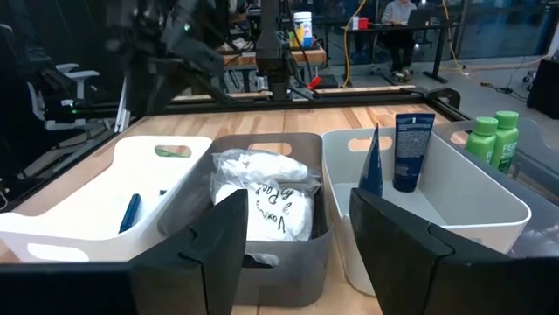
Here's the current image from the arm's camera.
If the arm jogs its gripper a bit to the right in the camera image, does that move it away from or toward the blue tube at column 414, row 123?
toward

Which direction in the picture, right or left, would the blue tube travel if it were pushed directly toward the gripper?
left

